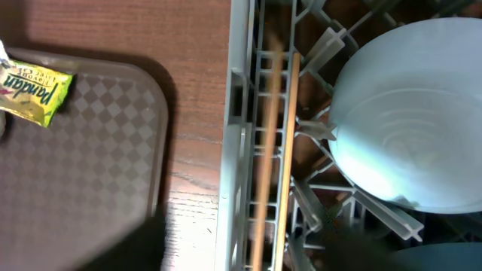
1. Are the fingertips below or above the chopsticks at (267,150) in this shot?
below
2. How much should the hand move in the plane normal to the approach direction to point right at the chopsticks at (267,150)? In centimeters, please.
right: 2.5 centimeters / down: 3.3 centimeters
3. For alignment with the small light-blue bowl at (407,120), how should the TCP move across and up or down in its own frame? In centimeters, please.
right: 8.8 centimeters / up: 2.6 centimeters
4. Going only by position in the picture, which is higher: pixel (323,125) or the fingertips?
pixel (323,125)
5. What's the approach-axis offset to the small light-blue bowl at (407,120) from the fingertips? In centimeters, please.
4.7 centimeters
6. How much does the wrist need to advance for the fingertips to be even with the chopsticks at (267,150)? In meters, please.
0.121 meters
